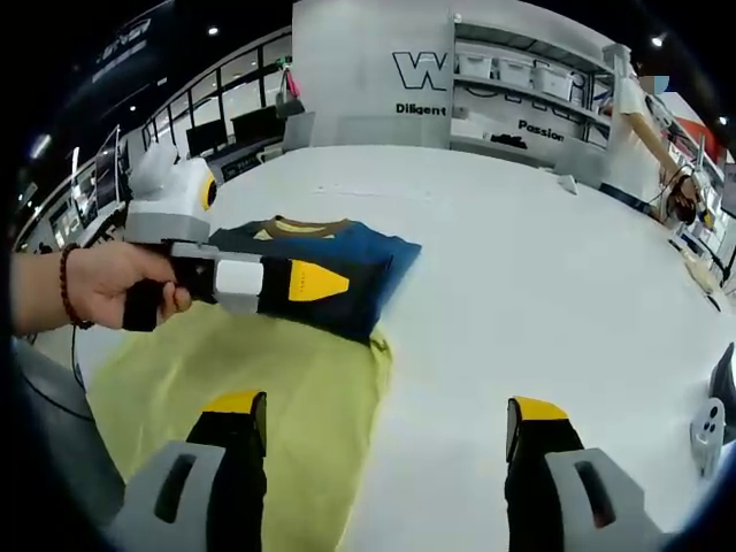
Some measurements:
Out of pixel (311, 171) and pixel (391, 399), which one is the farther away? pixel (311, 171)
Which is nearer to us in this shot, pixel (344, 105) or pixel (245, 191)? pixel (245, 191)
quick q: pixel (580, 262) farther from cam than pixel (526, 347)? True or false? true
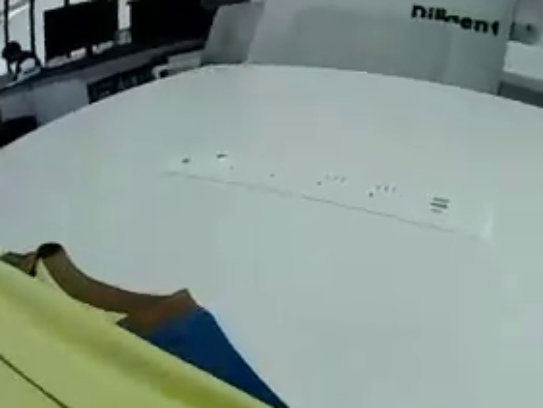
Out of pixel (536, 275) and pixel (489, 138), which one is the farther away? pixel (489, 138)
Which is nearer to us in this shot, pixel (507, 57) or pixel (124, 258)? pixel (124, 258)
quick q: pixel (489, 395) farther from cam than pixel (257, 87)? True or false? false
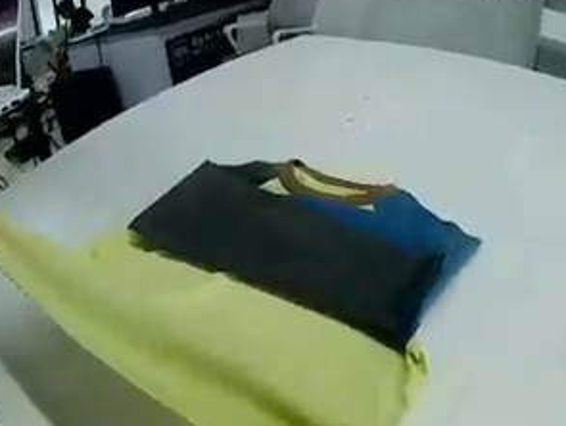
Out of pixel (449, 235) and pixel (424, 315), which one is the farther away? pixel (449, 235)
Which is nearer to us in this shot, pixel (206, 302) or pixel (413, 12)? pixel (206, 302)
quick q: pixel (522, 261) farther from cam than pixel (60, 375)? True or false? true
